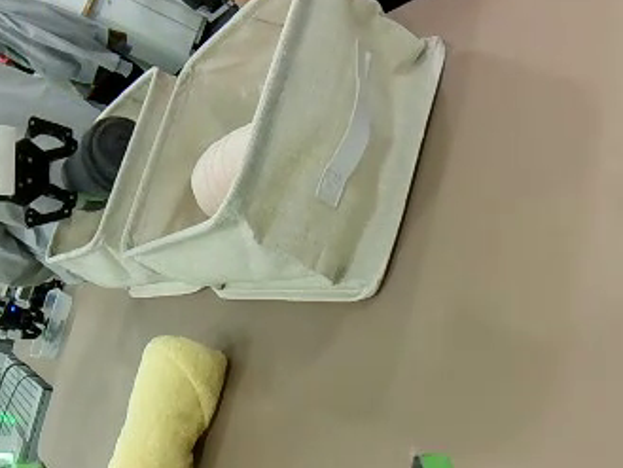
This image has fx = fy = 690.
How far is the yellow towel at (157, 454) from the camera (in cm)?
63.2
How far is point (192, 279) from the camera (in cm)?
62.3
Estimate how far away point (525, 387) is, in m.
0.339
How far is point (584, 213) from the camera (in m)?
0.336
